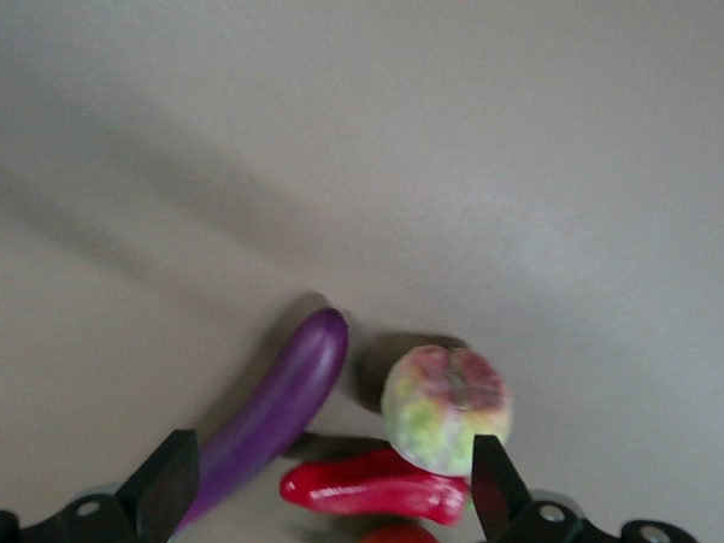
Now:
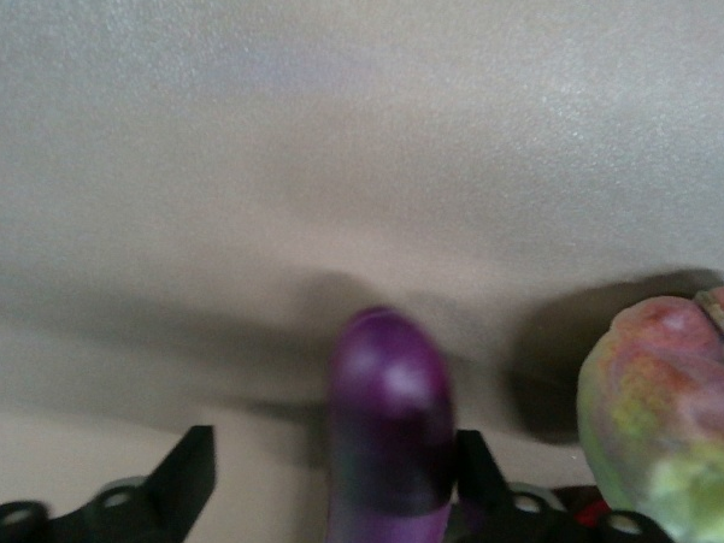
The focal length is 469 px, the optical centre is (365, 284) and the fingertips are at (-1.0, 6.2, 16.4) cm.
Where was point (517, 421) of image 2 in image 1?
[355, 391]
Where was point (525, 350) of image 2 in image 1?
[369, 354]
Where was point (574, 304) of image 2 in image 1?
[398, 338]
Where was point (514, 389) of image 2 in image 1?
[359, 373]
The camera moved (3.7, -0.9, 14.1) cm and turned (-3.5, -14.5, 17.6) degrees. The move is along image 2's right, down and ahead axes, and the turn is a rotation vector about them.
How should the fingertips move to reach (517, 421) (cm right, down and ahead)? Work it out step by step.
Same point in image 1: (355, 391)
Lens distortion: small
Without the rotation = (355, 391) rotated by (3.5, 14.5, -17.6) degrees = (503, 344)
Disparity in y = 344 − 421 = -77 px
Pixels from centre = 344 − 284 = 60 px
Depth = (focal length × move down − pixels from centre × move ahead) / disparity = (469 × (-0.9) − 60 × 14.1) / (-77) = (-422.1 − 846) / (-77) = -1268.1 / (-77) = 16.5 cm
Right of the camera = (x − centre x) × depth / focal length = (517 − 365) × 16.5 / 469 = 5.3 cm
Down from the camera = (y − centre y) × depth / focal length = (421 − 284) × 16.5 / 469 = 4.8 cm
Offset = (right, down, depth) − fingertips = (5.3, 4.8, 16.5) − (-1.0, 6.2, 16.4) = (6.3, -1.4, 0.1) cm
Between the fingers? no
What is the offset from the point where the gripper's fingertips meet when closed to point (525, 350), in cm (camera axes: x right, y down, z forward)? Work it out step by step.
Same point in image 1: (369, 354)
Lens distortion: small
Without the rotation = (369, 354) rotated by (3.5, 14.5, -17.6) degrees = (506, 304)
Disparity in y = 304 − 350 = -46 px
Pixels from centre = 304 − 284 = 20 px
Depth = (focal length × move down − pixels from centre × move ahead) / disparity = (469 × (-0.9) − 20 × 14.1) / (-46) = (-422.1 − 282) / (-46) = -704.1 / (-46) = 15.3 cm
Right of the camera = (x − centre x) × depth / focal length = (525 − 365) × 15.3 / 469 = 5.2 cm
Down from the camera = (y − centre y) × depth / focal length = (350 − 284) × 15.3 / 469 = 2.2 cm
Offset = (right, down, depth) − fingertips = (5.2, 2.2, 15.3) − (-1.0, 6.2, 16.4) = (6.2, -4.0, -1.1) cm
Between the fingers? no
